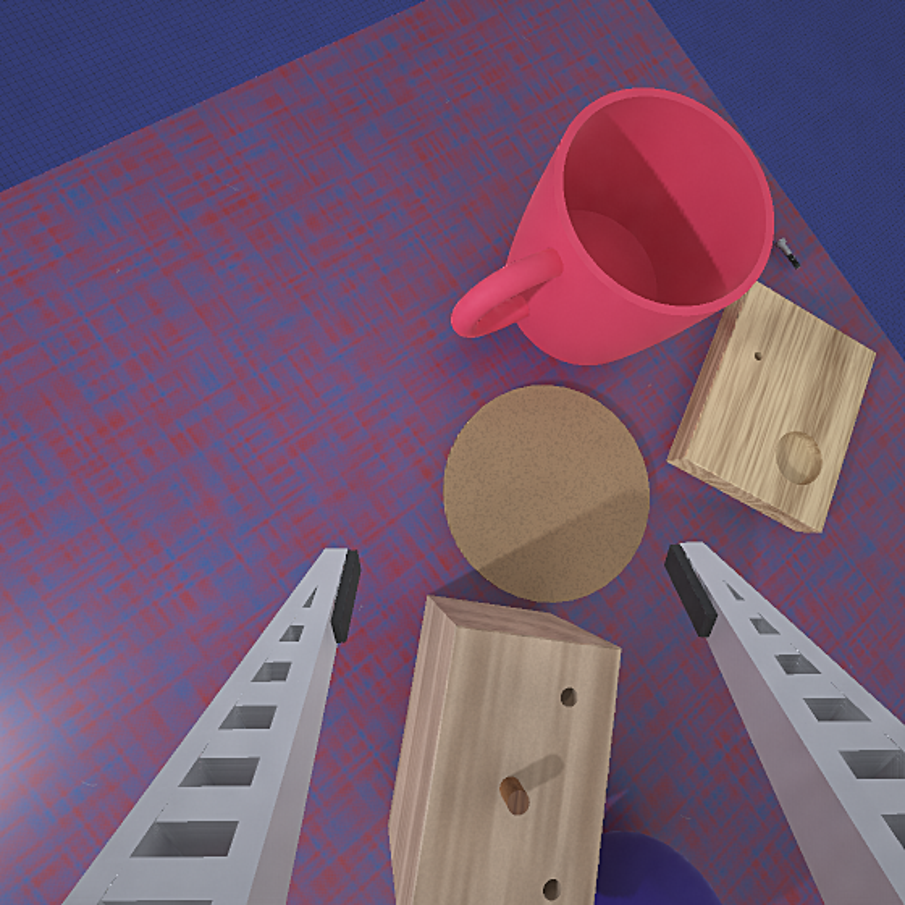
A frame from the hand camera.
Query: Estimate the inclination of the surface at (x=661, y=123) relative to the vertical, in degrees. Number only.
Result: 0
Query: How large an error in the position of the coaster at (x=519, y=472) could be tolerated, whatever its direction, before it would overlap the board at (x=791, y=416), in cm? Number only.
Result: 1.4
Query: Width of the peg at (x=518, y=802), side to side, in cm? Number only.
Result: 0.6
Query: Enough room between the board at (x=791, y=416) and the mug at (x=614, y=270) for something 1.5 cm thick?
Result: Yes
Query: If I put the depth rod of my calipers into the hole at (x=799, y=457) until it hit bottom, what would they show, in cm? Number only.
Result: 0.6
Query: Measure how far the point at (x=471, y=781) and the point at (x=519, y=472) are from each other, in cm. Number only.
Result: 11.2
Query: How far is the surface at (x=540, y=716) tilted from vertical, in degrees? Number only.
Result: 90
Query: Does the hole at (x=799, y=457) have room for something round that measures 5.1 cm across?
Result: No
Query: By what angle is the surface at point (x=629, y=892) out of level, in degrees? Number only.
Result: 64
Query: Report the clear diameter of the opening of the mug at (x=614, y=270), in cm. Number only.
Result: 7.6
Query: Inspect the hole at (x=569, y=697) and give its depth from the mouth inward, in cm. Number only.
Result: 0.5
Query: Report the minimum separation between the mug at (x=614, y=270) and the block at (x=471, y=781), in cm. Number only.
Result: 9.8
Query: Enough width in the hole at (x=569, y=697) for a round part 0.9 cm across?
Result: No
